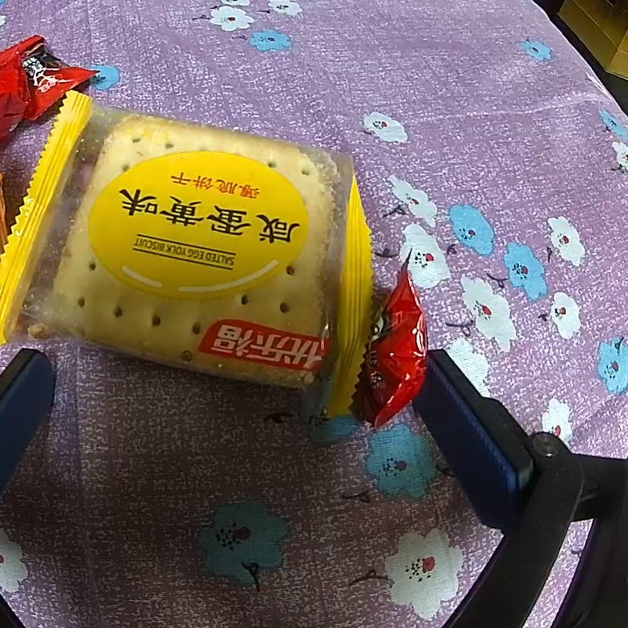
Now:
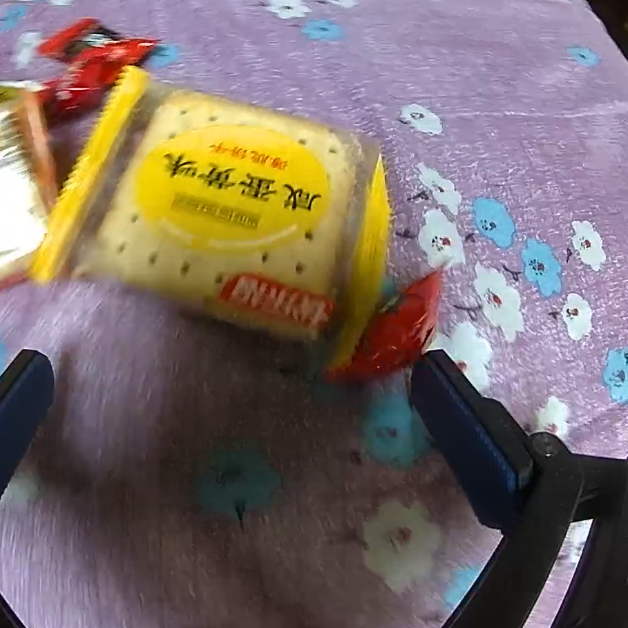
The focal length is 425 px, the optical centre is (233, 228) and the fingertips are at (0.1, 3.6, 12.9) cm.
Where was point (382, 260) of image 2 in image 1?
[369, 286]
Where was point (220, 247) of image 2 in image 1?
[193, 293]
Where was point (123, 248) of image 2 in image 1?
[83, 301]
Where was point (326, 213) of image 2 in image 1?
[306, 243]
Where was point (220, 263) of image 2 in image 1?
[195, 310]
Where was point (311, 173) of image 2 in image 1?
[286, 199]
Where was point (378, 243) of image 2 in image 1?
[363, 269]
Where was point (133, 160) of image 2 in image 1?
[85, 199]
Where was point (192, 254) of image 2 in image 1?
[162, 303]
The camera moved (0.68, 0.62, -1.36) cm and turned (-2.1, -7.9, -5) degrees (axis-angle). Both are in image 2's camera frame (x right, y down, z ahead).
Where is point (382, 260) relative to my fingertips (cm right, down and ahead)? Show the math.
In image 1: (369, 286)
Lens distortion: small
With the camera's turn undone = (369, 286) rotated by (2.1, 7.9, 5) degrees = (431, 288)
Parallax in x = 431 - 382 = 49 px
Pixels from centre = 431 - 233 = 198 px
Depth = (focal length * move right - pixels from centre * move ahead) / parallax = (425 * 0.68 - 198 * (-1.36)) / 49 = (289 - (-269.28)) / 49 = 558.28 / 49 = 11.4 cm
Right of the camera ≈ 4.2 cm
Down from the camera ≈ 0.9 cm
From the fingertips = (right, down, depth) - fingertips = (4.2, 0.9, 11.4) - (0.1, 3.6, 12.9) = (4.1, -2.7, -1.5) cm
Is that point where the fingertips would close? no
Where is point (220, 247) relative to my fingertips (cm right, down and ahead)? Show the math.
In image 1: (193, 293)
Lens distortion: small
With the camera's turn undone = (193, 293) rotated by (2.1, 7.9, 5) degrees = (247, 276)
Parallax in y = 276 - 247 = 29 px
Pixels from centre = 276 - 228 = 48 px
Depth = (focal length * move down - pixels from centre * move ahead) / parallax = (425 * 0.62 - 48 * (-1.36)) / 29 = (263.5 - (-65.28)) / 29 = 328.78 / 29 = 11.3 cm
Right of the camera = (x - centre x) * depth / focal length = (220 - 233) * 11.3 / 425 = -0.3 cm
Down from the camera = (y - centre y) * depth / focal length = (247 - 228) * 11.3 / 425 = 0.5 cm
From the fingertips = (right, down, depth) - fingertips = (-0.3, 0.5, 11.3) - (0.1, 3.6, 12.9) = (-0.4, -3.1, -1.6) cm
Is that point where the fingertips would close? no
